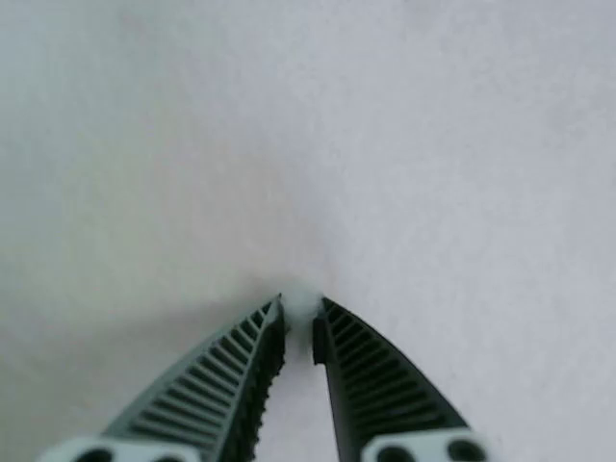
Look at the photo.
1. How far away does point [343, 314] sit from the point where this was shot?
4.8 inches.
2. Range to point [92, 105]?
5.8 inches.
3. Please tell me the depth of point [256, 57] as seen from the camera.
6.0 inches.
